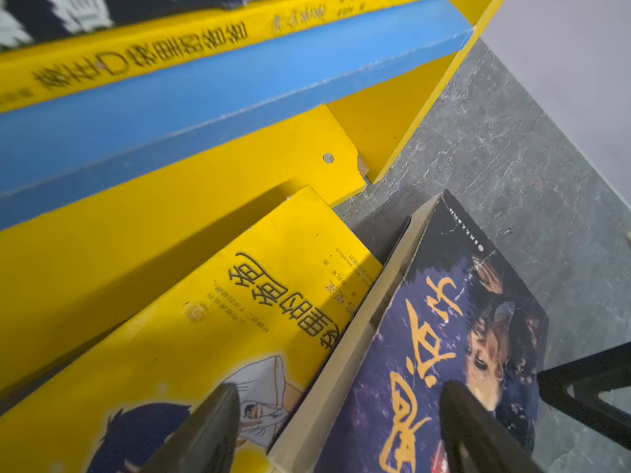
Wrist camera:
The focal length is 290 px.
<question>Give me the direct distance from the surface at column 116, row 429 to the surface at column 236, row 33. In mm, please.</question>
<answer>153 mm</answer>
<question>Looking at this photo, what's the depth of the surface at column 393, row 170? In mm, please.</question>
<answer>284 mm</answer>
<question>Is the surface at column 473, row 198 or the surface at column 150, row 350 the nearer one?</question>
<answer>the surface at column 150, row 350</answer>
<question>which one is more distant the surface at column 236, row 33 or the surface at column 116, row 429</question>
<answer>the surface at column 116, row 429</answer>
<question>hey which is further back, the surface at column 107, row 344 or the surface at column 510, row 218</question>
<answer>the surface at column 510, row 218</answer>
